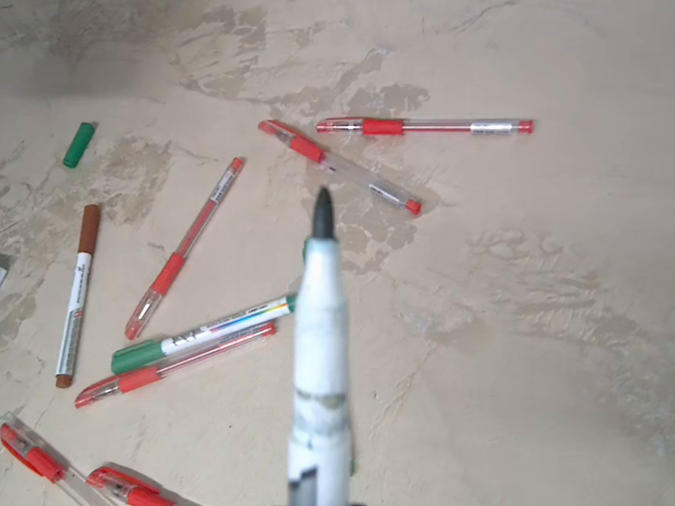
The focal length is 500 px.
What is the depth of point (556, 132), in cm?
32.4
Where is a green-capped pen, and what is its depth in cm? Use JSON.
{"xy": [140, 353], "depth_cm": 34.6}
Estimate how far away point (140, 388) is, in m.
0.35
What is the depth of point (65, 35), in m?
0.57
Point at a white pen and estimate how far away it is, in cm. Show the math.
Location: (321, 442)
Edges: (289, 447), (351, 449)
Apparent span = √((351 − 289)² + (449 − 447)²) = 62 px
Physical span ≈ 1.0 cm
Distance from the camera = focal length × physical span / apparent span = 500 × 1.0 / 62 = 8.1 cm
